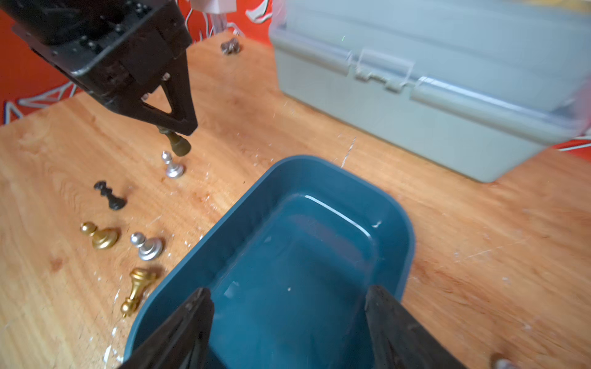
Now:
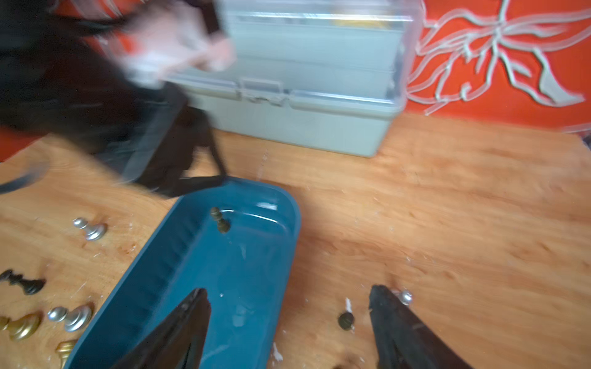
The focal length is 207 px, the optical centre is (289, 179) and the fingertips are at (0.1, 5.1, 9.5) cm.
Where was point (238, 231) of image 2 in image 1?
[313, 223]
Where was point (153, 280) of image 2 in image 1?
[226, 245]
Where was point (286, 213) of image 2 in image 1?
[377, 221]
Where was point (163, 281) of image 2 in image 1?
[234, 250]
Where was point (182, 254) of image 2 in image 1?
[255, 228]
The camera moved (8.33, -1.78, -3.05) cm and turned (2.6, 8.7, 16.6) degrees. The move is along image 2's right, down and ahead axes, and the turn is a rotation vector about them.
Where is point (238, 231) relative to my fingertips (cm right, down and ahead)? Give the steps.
Match in image 1: (313, 223)
Lens distortion: small
With the camera's turn undone = (313, 223) rotated by (-2.6, -8.7, -16.6) degrees = (295, 228)
Disparity in x = 295 - 238 = 57 px
Pixels from centre = 295 - 289 = 6 px
Depth = (focal length · move right - pixels from centre · move ahead) / disparity = (207 · 8.33 - 6 · (-3.05)) / 57 = (1724.31 - (-18.3)) / 57 = 1742.61 / 57 = 30.6 cm
Right of the camera ≈ -7.5 cm
Down from the camera ≈ 7.1 cm
Offset = (right, down, depth) - fingertips = (-7.5, 7.1, 30.6) - (0.1, 5.1, 9.5) = (-7.6, 2.0, 21.1) cm
Between the fingers? no
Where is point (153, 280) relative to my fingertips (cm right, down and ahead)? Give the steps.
Match in image 1: (226, 245)
Lens distortion: small
With the camera's turn undone = (226, 245) rotated by (-2.6, -8.7, -16.6) degrees = (214, 280)
Disparity in x = 214 - 153 = 61 px
Pixels from centre = 214 - 289 = -75 px
Depth = (focal length · move right - pixels from centre · move ahead) / disparity = (207 · 8.33 - (-75) · (-3.05)) / 61 = (1724.31 - 228.75) / 61 = 1495.56 / 61 = 24.5 cm
Right of the camera ≈ -16.2 cm
Down from the camera ≈ 11.1 cm
Offset = (right, down, depth) - fingertips = (-16.2, 11.1, 24.5) - (0.1, 5.1, 9.5) = (-16.3, 6.0, 15.0) cm
Between the fingers? no
